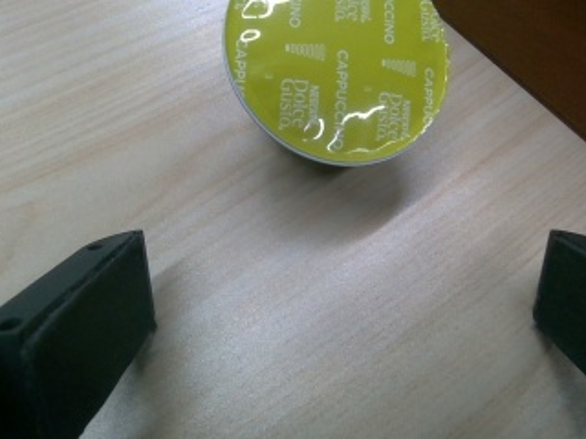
Input: What's the camera's distance to the point at <4, 198>? Reply in plain English.
Output: The scene depth at the point at <4, 198> is 11.7 centimeters.
Input: Which is farther out, the point at <563, 255> or the point at <462, 198>? Reply in plain English.
Output: Of the point at <563, 255> and the point at <462, 198>, the one farther from the camera is the point at <462, 198>.
Input: Estimate the real-world distance between the point at <376, 198> and the point at <244, 313>. Reply in plain English.
Output: Measured point to point, the point at <376, 198> and the point at <244, 313> are 4.9 centimeters apart.
Input: Camera distance of the point at <530, 337>? Reply in plain English.
Output: The camera sees the point at <530, 337> at a depth of 9.7 centimeters.
Input: Estimate the camera's range to the point at <376, 198>. Reply in plain English.
Output: Looking through the camera, the point at <376, 198> is about 11.5 centimeters away.
Input: Let me check the distance from the point at <563, 255> to the point at <444, 304>. Reply in plain English.
Output: As the crow flies, the point at <563, 255> to the point at <444, 304> is 3.2 centimeters.
